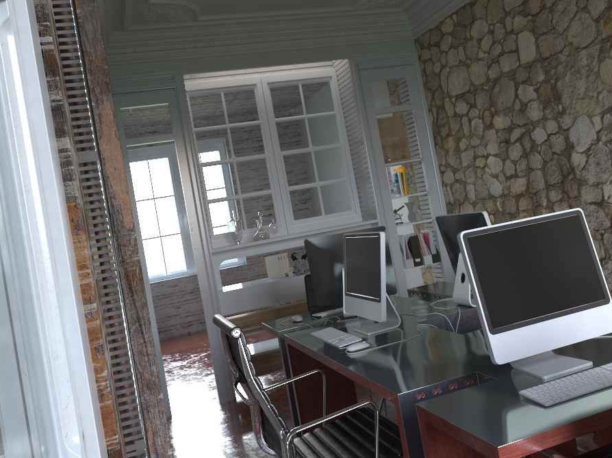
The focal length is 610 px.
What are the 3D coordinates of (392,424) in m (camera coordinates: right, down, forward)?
(0.34, 0.77, 2.42)

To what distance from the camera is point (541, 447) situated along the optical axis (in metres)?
1.50

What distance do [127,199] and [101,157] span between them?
0.51ft

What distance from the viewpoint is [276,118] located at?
18.0 ft

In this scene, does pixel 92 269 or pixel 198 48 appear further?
pixel 198 48

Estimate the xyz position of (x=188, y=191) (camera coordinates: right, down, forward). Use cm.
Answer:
(-94, -31, 487)

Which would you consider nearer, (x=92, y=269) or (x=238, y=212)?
(x=92, y=269)

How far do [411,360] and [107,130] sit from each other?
4.55 feet

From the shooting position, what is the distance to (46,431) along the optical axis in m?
0.46

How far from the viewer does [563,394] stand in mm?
1688

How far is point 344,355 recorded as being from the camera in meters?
2.62

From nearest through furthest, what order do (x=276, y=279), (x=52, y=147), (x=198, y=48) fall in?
1. (x=52, y=147)
2. (x=198, y=48)
3. (x=276, y=279)

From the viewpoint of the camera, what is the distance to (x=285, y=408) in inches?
176

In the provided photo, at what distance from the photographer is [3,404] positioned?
34 centimetres

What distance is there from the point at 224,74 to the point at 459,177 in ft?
7.46

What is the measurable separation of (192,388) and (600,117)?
3.98 meters

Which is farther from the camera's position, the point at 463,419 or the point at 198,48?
the point at 198,48

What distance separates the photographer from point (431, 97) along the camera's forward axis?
5.44 m

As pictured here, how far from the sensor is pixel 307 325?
11.5ft

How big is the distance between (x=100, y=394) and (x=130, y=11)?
408 centimetres

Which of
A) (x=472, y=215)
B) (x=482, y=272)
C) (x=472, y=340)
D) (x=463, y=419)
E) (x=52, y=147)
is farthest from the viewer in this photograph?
(x=472, y=215)

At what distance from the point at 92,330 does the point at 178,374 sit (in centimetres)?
576

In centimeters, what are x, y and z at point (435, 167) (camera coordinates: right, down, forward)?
(119, -57, 552)
